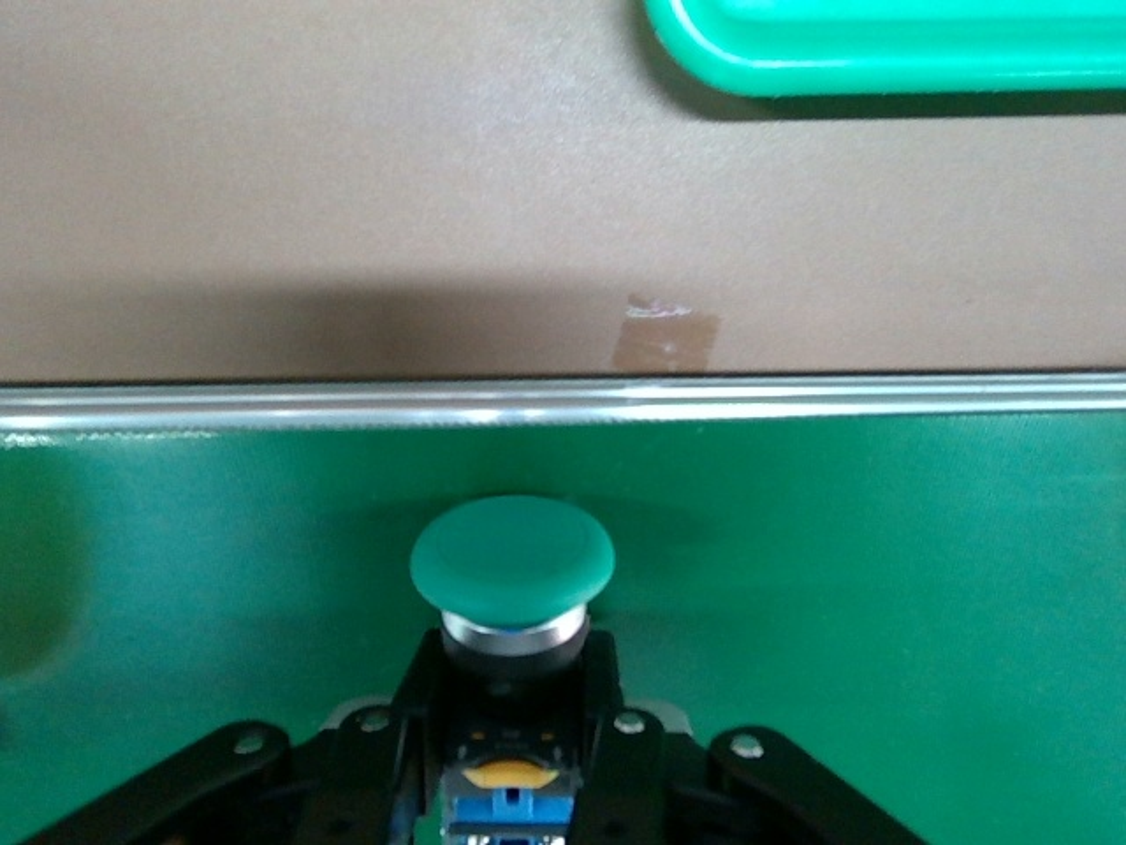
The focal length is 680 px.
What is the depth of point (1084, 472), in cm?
15.2
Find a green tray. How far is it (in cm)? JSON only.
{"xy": [757, 48], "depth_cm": 16.8}
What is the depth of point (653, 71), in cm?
18.8
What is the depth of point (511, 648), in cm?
12.9
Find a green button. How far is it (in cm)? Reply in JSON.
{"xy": [505, 562], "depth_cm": 13.3}
